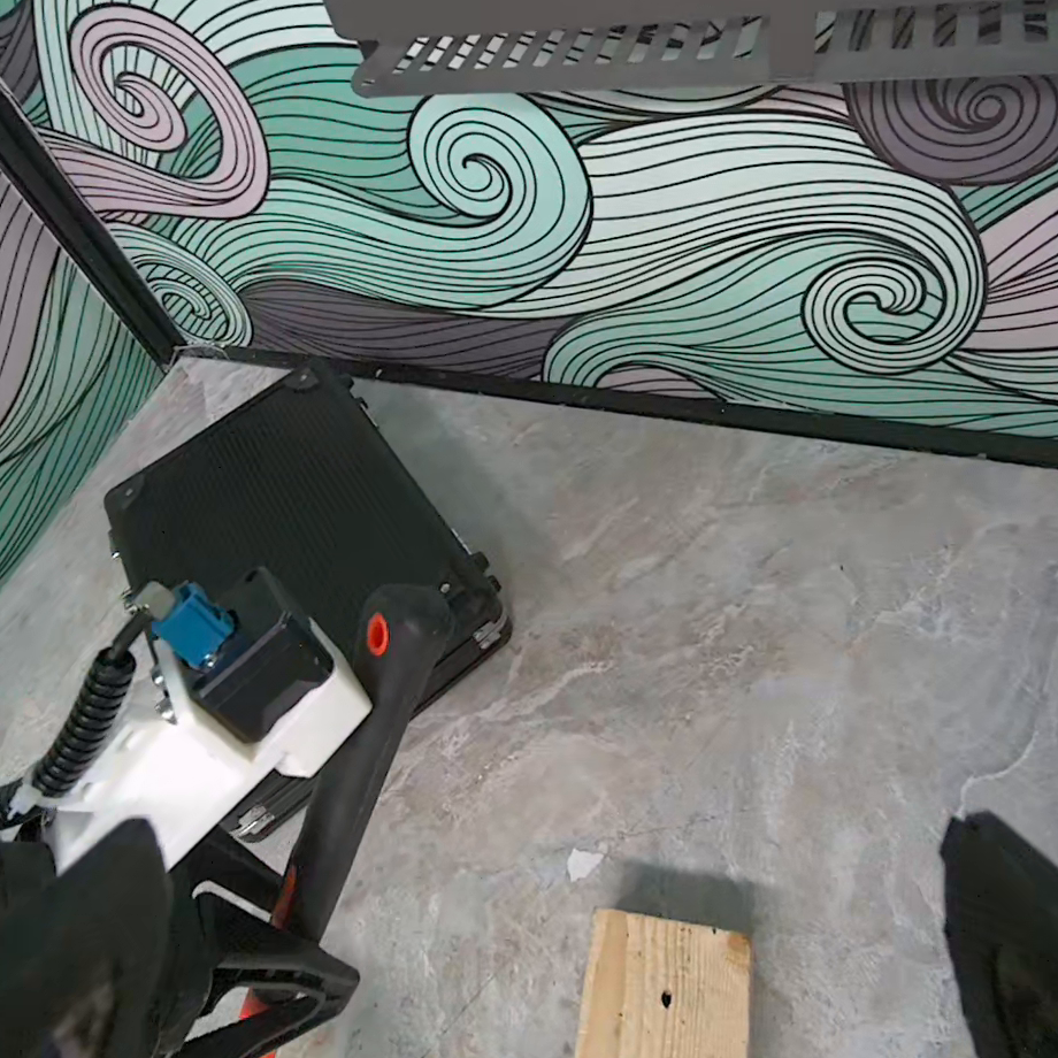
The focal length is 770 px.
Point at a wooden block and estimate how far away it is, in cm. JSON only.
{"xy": [661, 1053], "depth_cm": 35.0}
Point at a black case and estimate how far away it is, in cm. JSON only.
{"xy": [285, 493], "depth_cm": 59.5}
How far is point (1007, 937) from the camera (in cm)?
8.4
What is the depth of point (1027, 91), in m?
0.417
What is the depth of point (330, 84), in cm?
56.3
